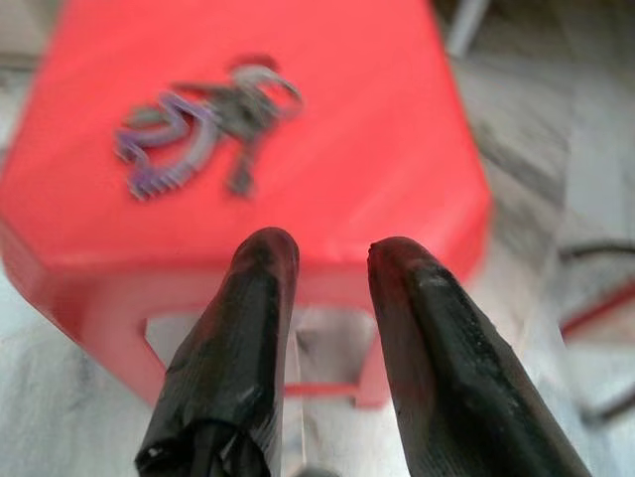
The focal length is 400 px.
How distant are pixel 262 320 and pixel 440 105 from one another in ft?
0.72

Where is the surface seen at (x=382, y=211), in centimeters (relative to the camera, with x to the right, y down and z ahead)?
(3.5, -1.1, 20.3)

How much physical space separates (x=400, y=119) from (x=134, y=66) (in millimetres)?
164

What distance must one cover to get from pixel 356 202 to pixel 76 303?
0.523 ft

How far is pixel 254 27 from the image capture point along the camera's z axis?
0.27 meters

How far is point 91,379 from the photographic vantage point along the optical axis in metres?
0.56

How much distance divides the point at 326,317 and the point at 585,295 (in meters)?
0.46

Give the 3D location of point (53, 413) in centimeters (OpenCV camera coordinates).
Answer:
(-35.3, 24.6, 53.8)

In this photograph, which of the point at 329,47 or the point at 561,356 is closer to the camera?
the point at 329,47

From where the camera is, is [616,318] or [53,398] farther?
[53,398]

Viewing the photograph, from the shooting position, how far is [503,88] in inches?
35.37

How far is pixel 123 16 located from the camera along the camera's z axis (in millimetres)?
266

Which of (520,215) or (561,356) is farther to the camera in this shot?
(520,215)

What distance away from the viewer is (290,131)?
0.22 m

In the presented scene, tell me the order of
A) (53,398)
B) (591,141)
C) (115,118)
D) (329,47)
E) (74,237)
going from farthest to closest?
1. (591,141)
2. (53,398)
3. (329,47)
4. (115,118)
5. (74,237)

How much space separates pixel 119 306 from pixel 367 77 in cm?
20.0

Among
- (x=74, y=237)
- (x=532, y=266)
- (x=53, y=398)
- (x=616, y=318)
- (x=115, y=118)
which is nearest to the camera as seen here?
(x=74, y=237)

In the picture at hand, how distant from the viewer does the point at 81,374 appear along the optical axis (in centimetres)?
56.4

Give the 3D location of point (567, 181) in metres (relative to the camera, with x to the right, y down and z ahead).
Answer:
(0.514, -0.104, 0.801)

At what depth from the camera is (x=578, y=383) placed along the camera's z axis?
0.60 meters

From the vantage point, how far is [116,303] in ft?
0.71

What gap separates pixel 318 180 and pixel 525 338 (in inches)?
22.75

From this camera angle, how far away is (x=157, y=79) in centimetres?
23.6
